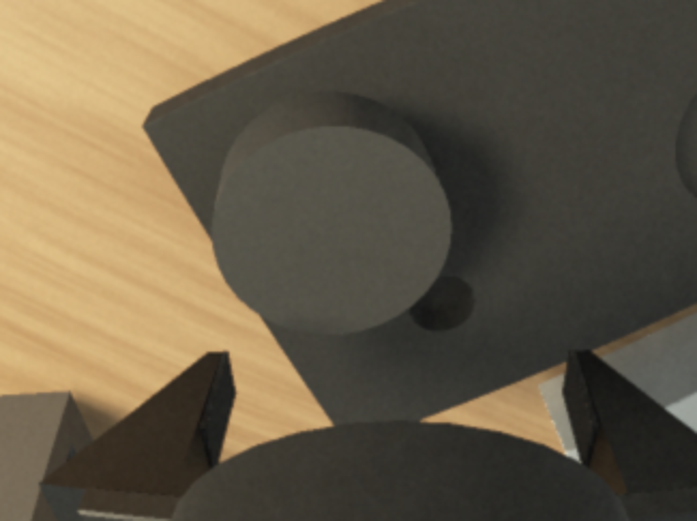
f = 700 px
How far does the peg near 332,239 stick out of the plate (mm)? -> 22 millimeters
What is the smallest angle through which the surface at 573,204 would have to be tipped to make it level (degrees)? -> 0 degrees
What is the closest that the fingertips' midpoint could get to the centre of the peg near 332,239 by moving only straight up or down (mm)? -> 26 millimeters
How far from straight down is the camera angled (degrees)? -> 33 degrees
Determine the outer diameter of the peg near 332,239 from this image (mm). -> 53 millimeters
